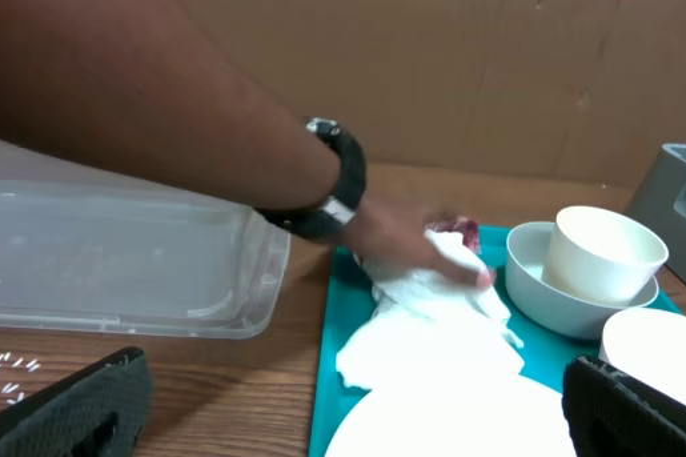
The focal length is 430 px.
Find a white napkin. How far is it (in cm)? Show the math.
Position in the image: (433, 332)
Opposite edges: (364, 324), (512, 347)
Size in pixels = sqrt((512 - 364)^2 + (347 - 324)^2) = 150 px
Actual size ≈ 10.7 cm
Depth = focal length * actual size / size in pixels = 430 * 10.7 / 150 = 30.7 cm
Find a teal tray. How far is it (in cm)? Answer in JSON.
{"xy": [549, 351], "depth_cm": 32.8}
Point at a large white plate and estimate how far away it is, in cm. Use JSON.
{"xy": [478, 417], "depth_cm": 26.6}
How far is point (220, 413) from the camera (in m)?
0.262
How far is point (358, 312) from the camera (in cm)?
34.6
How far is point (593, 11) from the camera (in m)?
0.524
